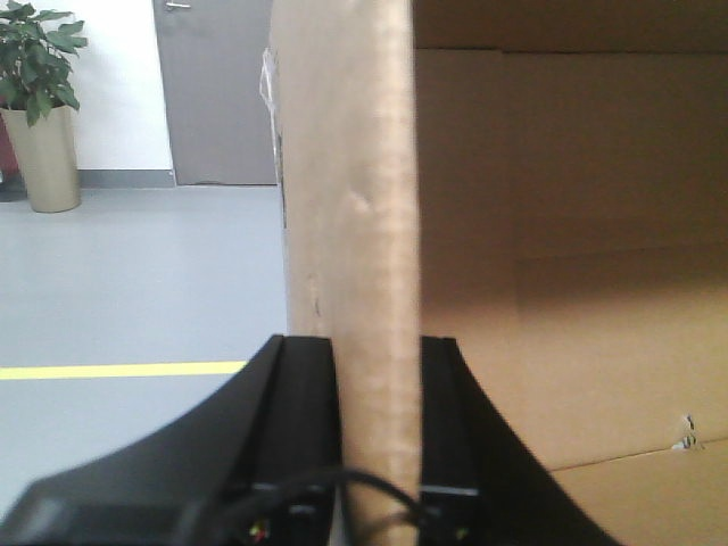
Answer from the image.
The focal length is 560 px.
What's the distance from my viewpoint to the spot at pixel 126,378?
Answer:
1782 mm.
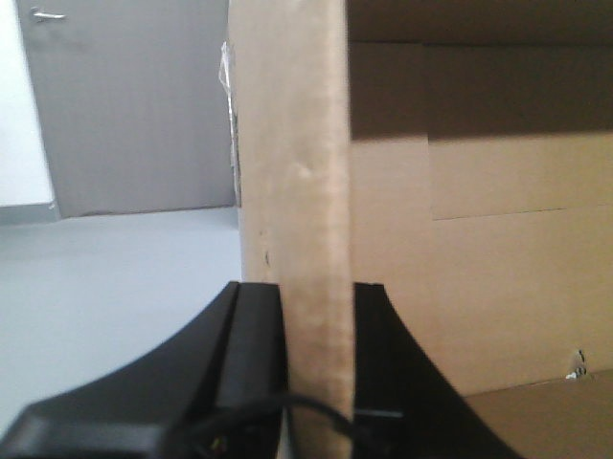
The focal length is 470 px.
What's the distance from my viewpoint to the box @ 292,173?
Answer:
106 mm.
